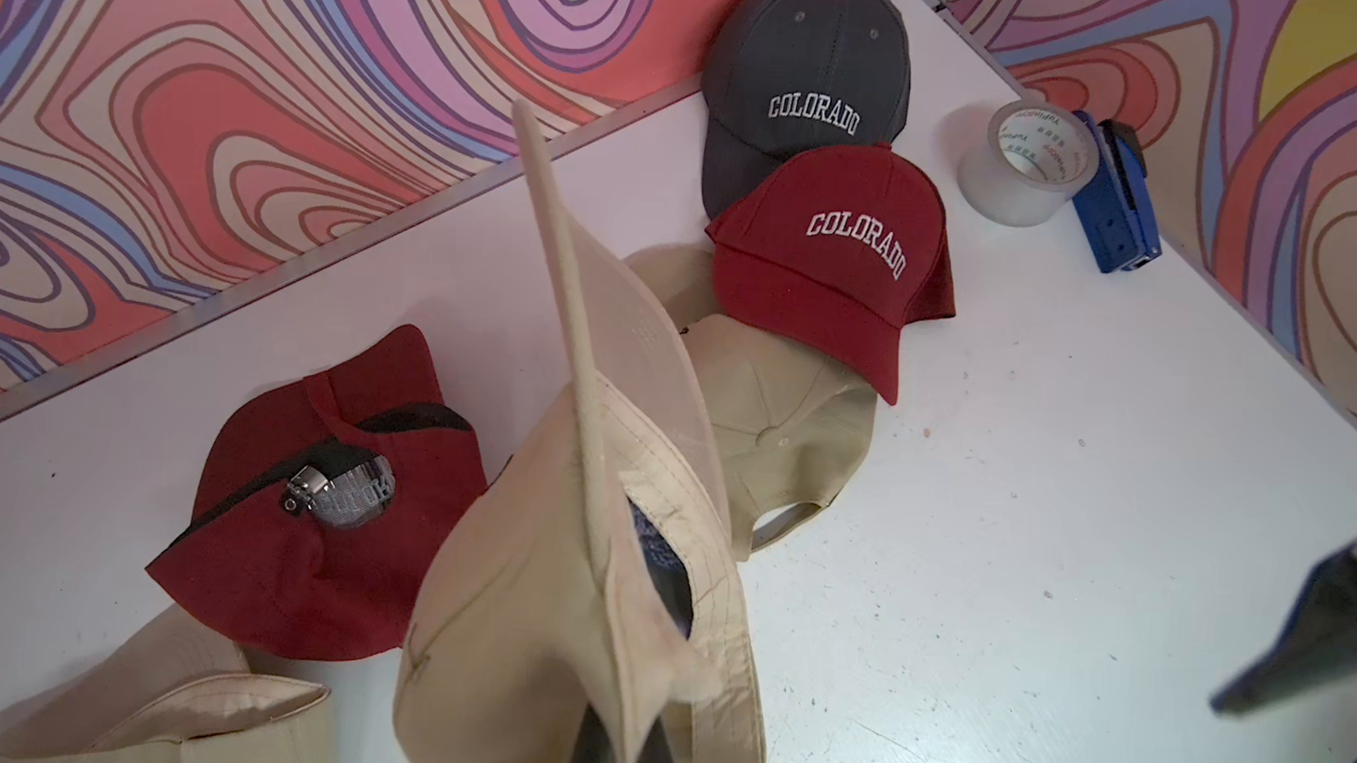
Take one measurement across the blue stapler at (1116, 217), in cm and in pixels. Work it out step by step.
Real size ~ 13.9 cm
Edges: (1096, 122), (1128, 270)
Size in the image = sqrt((1128 - 1096)**2 + (270 - 122)**2) = 151 px
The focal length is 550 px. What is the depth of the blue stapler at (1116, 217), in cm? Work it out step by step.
Distance from the camera = focal length * real size / size in the image = 550 * 13.9 / 151 = 50.6 cm
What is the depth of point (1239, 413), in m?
0.459
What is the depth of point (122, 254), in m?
0.423
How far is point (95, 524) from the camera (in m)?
0.412
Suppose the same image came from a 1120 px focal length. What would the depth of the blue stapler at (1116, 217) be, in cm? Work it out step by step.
Distance from the camera = focal length * real size / size in the image = 1120 * 13.9 / 151 = 103.1 cm
